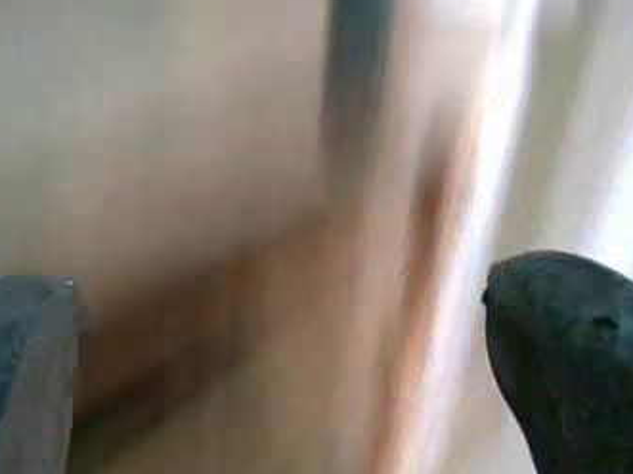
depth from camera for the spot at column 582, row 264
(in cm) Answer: The depth is 9.1 cm.
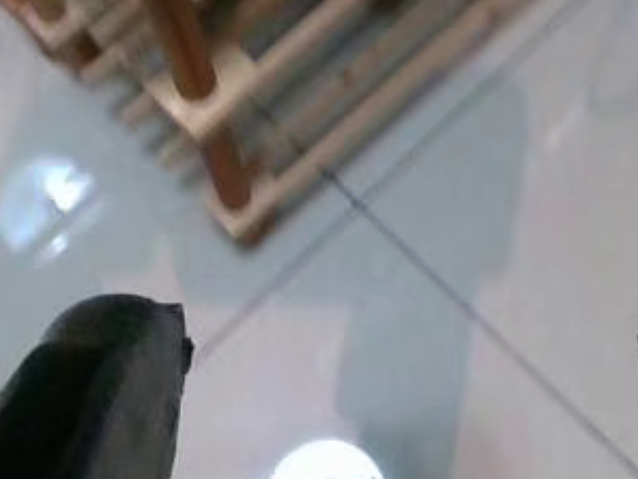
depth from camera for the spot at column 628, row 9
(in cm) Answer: The depth is 79.1 cm.
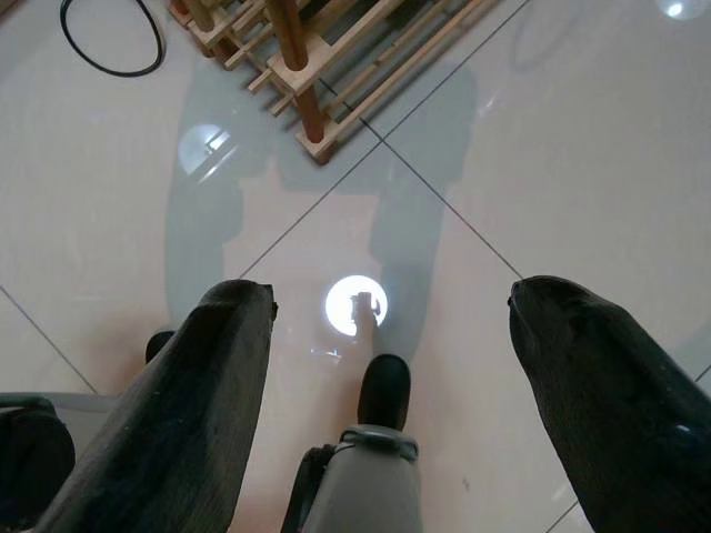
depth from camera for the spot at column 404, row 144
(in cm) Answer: The depth is 69.0 cm.
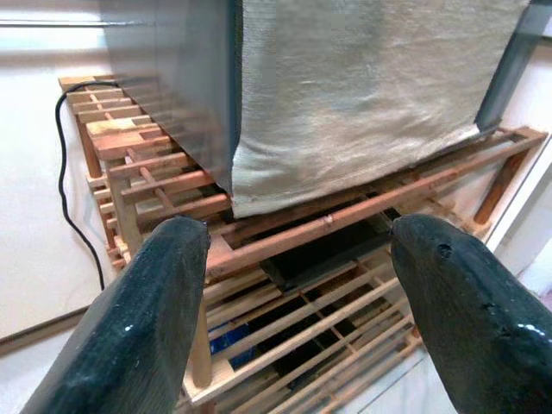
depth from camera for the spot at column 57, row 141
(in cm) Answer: The depth is 61.4 cm.
